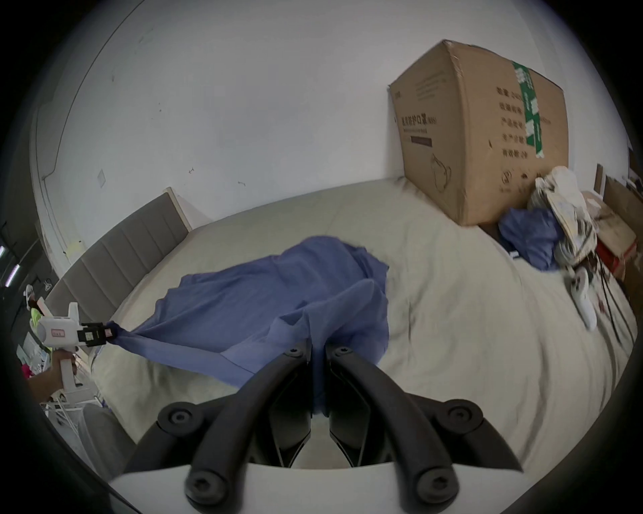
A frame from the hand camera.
Q1. I want to know how far pixel column 334, row 241 is from the camera. Report lengths in centimetres. A rough figure will do. Answer in JSON.
A1. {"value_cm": 45}

Q2. Need to know the nearer one: pixel column 452, row 316 or pixel column 205, row 264. Answer in JSON.
A2. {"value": "pixel column 452, row 316"}

Q3. From where this photo was taken, how far away is pixel column 233, row 195, in centimetres? A rough figure will do. Answer in JSON.
A3. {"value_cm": 109}

Q4. Give me the range from the camera to pixel column 396, row 254. Report lengths in centimetres. A rough figure will do. Answer in JSON.
A4. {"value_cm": 41}

Q5. Could you estimate how far pixel column 292, row 357 is from the camera, in centimetres? A rough figure will do. Answer in JSON.
A5. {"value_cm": 8}

Q6. What's the distance to pixel column 399, row 131 from the camera position, in centimetres? A rough figure will do. Answer in JSON.
A6. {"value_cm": 77}

Q7. Find the real distance, not the image one, between pixel column 205, row 264 and pixel column 292, row 357. Report lengths in centimetres. A rough figure will do. Answer in JSON.
A7. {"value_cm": 69}

